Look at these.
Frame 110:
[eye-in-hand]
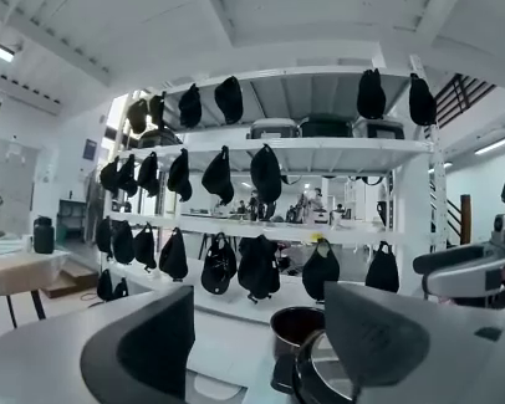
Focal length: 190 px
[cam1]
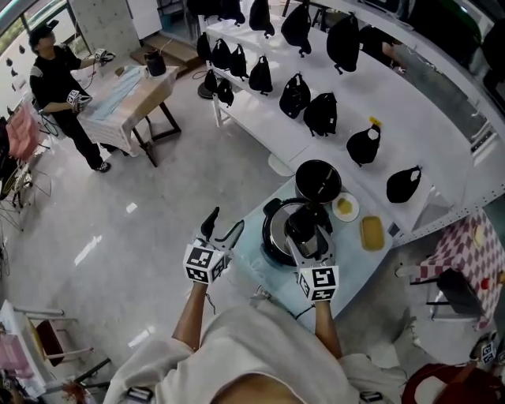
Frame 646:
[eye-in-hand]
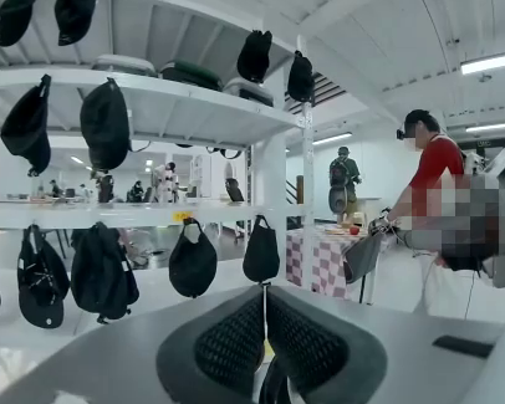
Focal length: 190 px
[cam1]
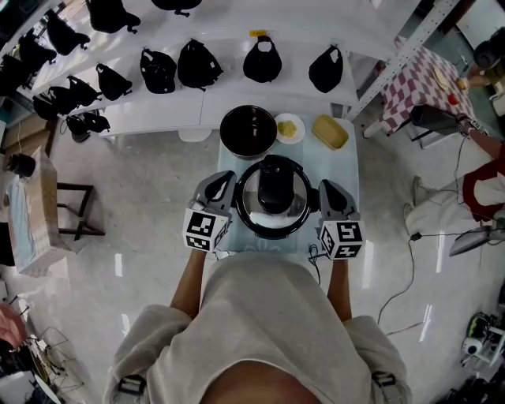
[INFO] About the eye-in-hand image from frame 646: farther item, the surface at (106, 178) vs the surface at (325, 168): the surface at (325, 168)
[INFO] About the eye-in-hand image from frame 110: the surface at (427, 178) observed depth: 995 millimetres
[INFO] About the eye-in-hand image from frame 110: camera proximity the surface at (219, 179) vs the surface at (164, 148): the surface at (219, 179)
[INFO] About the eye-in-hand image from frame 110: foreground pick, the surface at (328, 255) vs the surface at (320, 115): the surface at (328, 255)
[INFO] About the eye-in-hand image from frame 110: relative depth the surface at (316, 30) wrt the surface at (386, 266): 713 millimetres
